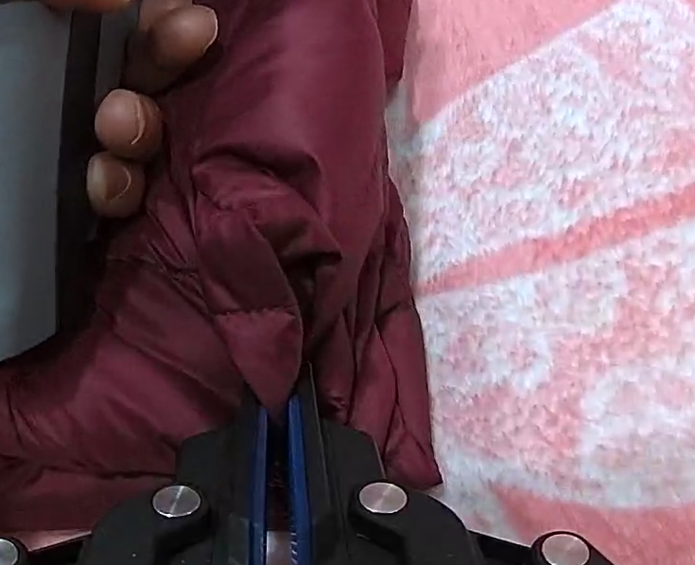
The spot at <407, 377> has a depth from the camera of 12.9 centimeters.
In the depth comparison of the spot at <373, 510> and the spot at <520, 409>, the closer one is the spot at <373, 510>.
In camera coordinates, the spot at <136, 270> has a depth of 12.1 centimeters.
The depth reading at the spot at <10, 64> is 9.0 centimeters.
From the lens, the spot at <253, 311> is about 11.2 centimeters away.
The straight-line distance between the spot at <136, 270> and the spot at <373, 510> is 7.4 centimeters.
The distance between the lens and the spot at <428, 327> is 14.4 centimeters.
